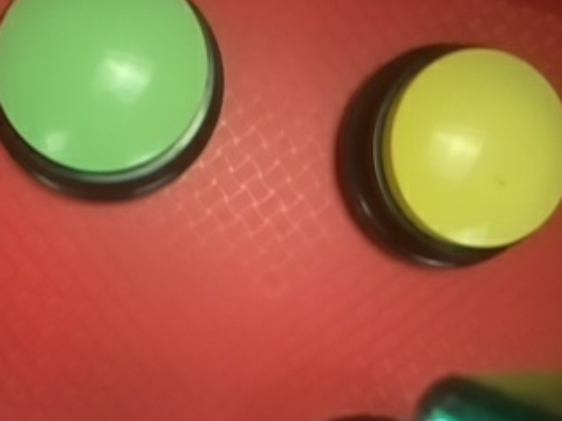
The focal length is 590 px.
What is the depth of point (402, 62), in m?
0.219
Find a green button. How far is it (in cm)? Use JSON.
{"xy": [103, 62], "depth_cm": 18.9}
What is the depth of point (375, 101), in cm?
21.3
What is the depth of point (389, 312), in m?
0.238
